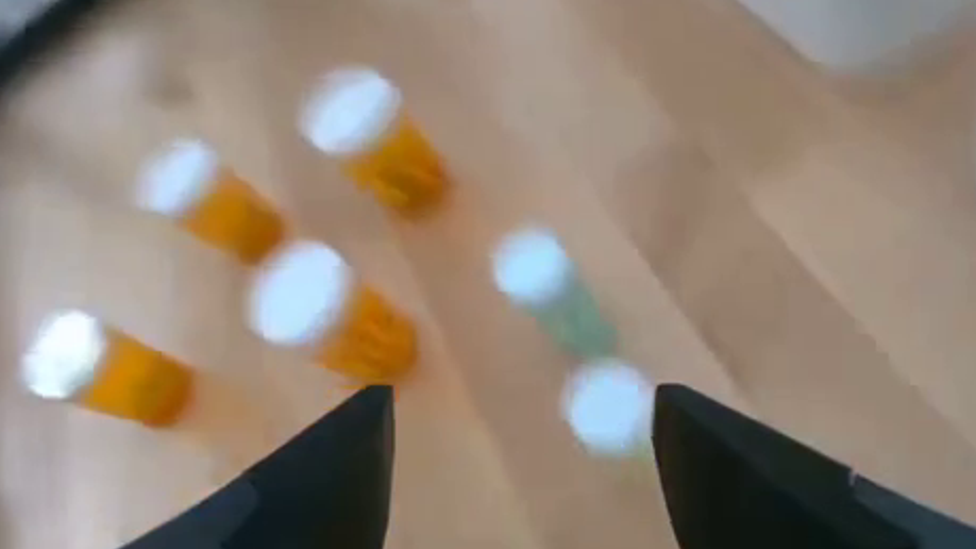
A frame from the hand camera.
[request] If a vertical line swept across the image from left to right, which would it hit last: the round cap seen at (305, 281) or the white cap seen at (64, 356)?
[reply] the round cap
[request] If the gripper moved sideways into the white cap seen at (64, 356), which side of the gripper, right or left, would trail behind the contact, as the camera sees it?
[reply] right
